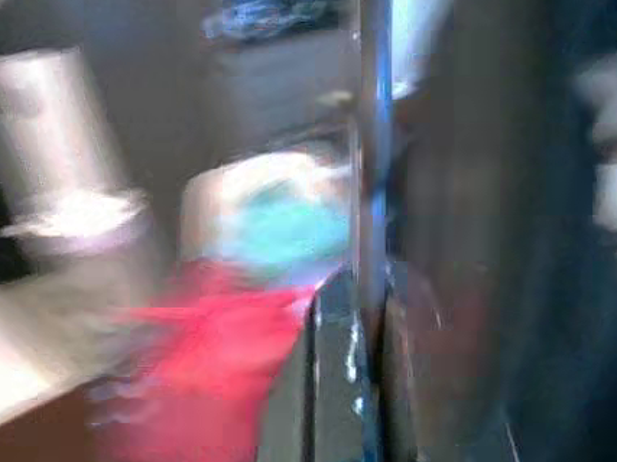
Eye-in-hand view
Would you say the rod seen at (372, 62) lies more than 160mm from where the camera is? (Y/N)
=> N
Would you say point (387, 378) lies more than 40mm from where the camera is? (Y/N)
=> Y
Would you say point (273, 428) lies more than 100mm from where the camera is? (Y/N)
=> N
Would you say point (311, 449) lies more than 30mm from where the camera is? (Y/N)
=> Y
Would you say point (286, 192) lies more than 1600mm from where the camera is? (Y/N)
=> N
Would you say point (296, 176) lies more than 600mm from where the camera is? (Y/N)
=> Y
